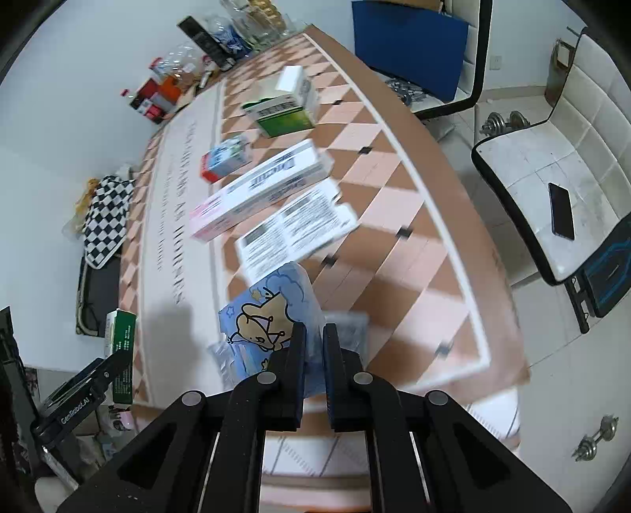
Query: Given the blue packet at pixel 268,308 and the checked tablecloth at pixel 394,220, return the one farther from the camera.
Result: checked tablecloth
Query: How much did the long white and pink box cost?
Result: I can't tell from the photo.
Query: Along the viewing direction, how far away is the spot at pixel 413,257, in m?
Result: 0.209
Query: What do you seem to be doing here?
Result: Probably picking up the blue packet with a cartoon on it.
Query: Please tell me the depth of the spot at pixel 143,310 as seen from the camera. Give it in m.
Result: 0.373
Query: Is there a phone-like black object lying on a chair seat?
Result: Yes, on the white chair.
